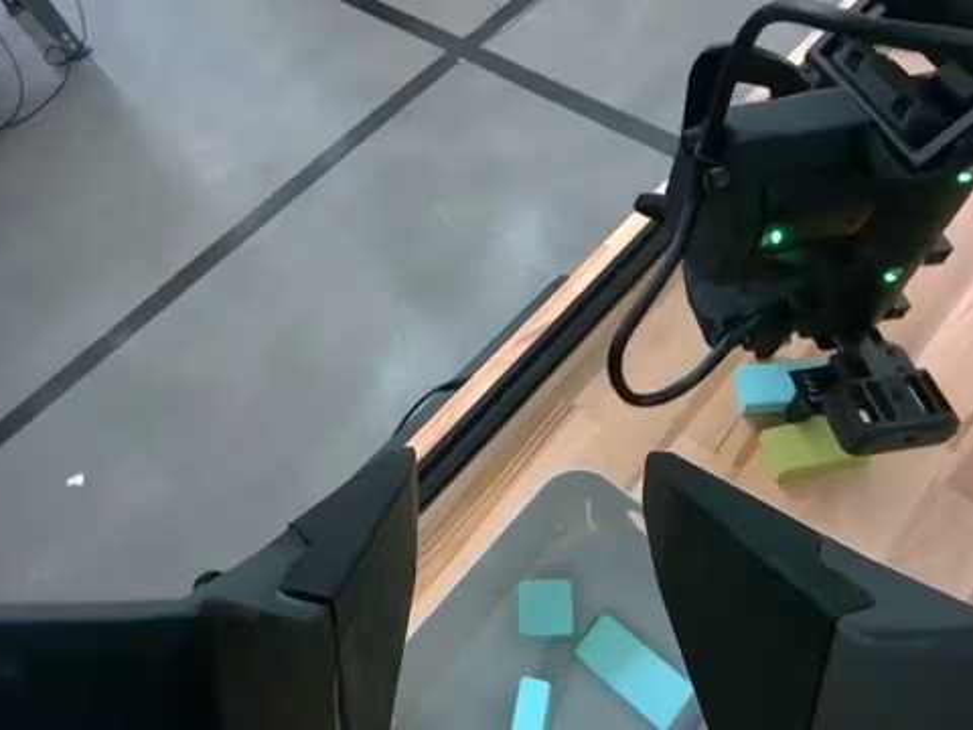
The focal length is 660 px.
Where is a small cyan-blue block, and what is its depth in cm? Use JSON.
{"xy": [763, 384], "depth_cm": 43.1}
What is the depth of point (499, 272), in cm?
161.6
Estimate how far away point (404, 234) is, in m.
1.734
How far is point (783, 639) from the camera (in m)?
0.066
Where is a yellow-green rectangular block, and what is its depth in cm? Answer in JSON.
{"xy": [803, 453], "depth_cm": 40.5}
